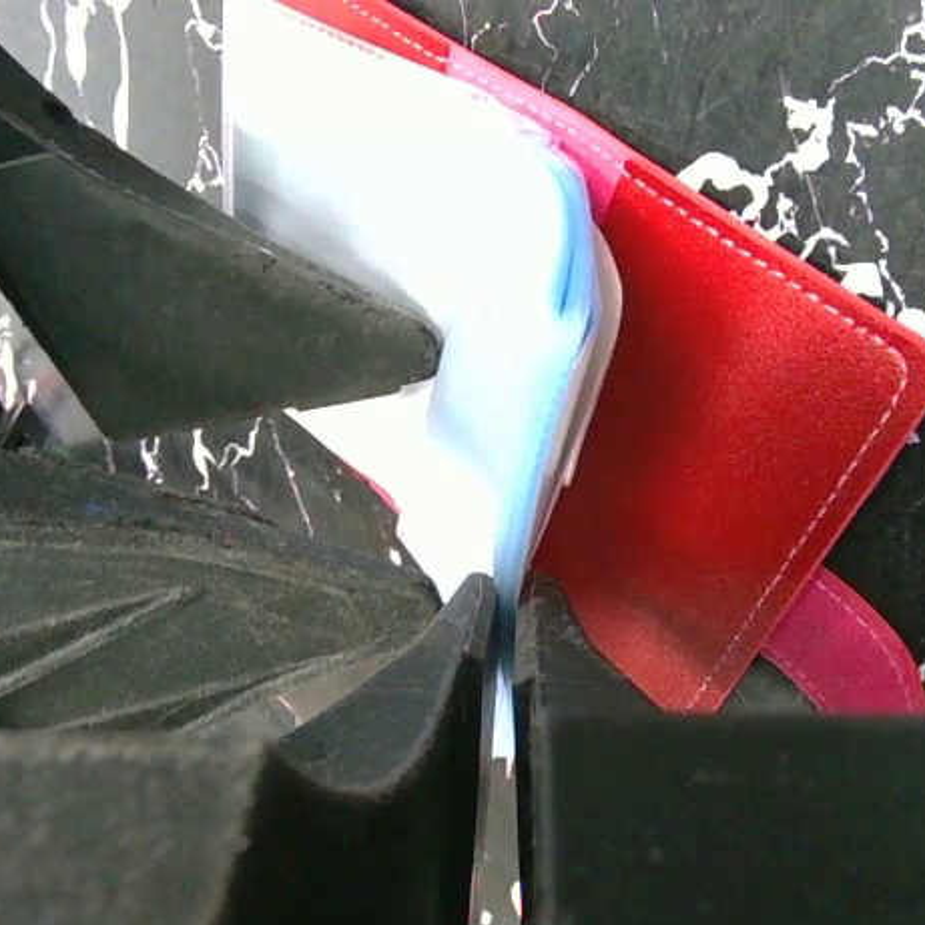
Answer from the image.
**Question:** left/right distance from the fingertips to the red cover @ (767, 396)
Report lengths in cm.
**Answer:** Right 4 cm.

